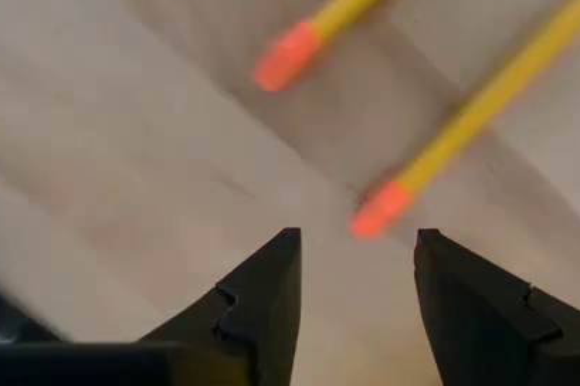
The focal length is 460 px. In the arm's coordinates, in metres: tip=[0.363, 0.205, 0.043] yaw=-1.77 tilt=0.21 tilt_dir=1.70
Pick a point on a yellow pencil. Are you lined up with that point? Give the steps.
Yellow pencil: pixel (390, 199)
Going straight down, the gripper lands at: (380, 164)
Gap right in the image ≈ 0.004 m
Gap up in the image ≈ -0.009 m
Image right, in the arm's axes = (cos(yaw), sin(yaw)) = (cos(-1.77), sin(-1.77)) = (-0.198, -0.980)
Image up, in the arm's axes = (-sin(yaw), cos(yaw)) = (0.980, -0.198)
Move = gap right · image right + gap up · image up = 0.004 · (-0.198, -0.980) + (-0.009) · (0.980, -0.198) = (-0.010, -0.002) m
Target = tip + move = (0.363, 0.205) + (-0.010, -0.002) = (0.353, 0.203) m
Length of the move = √((-0.010)² + (-0.002)²) = 0.010 m
Lined up (within 0.02 m)? 0.010 < 0.02, so yes
